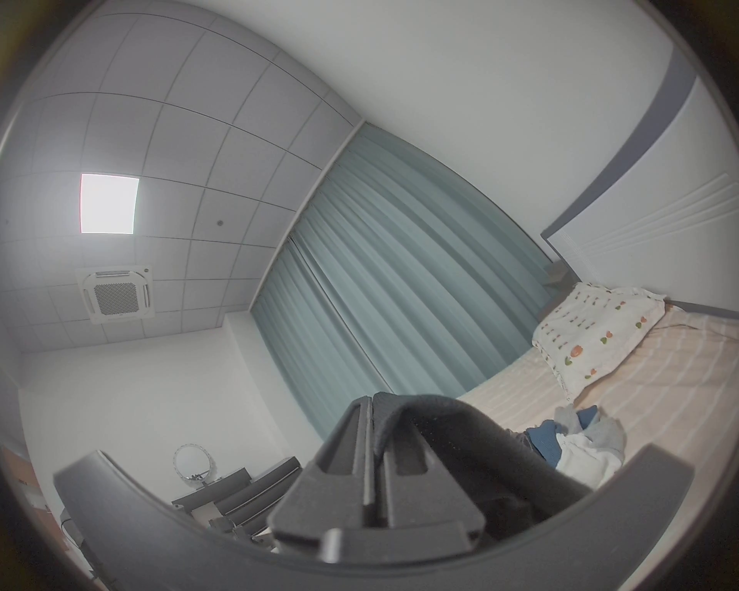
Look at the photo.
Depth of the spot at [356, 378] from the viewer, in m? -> It's about 1.982 m away.
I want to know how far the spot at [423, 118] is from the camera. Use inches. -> Estimated at 35.1 in.
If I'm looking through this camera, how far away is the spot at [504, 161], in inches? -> 26.9 in or so.
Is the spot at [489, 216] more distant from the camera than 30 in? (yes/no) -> yes
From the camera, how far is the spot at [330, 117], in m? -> Around 1.554 m.
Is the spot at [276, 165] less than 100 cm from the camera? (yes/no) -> no
